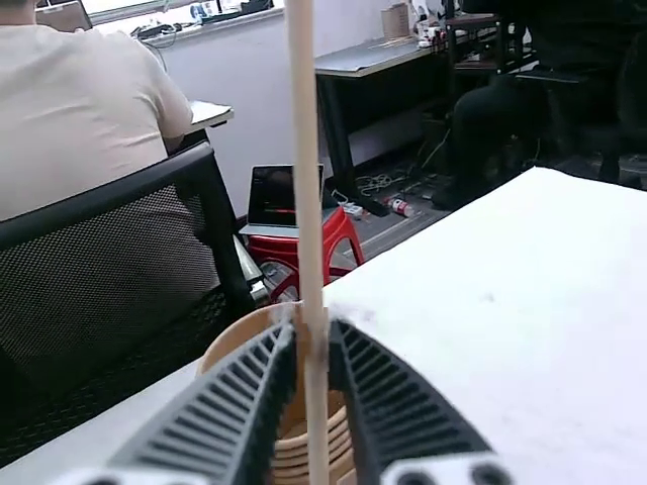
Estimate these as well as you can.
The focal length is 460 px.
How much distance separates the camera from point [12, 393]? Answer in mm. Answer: 628mm.
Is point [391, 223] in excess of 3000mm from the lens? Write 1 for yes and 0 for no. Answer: 0
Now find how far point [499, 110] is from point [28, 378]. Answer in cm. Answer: 182.4cm.
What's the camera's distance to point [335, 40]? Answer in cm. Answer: 247.7cm.
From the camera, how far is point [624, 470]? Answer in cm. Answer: 30.7cm.
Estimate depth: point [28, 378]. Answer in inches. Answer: 24.6in.
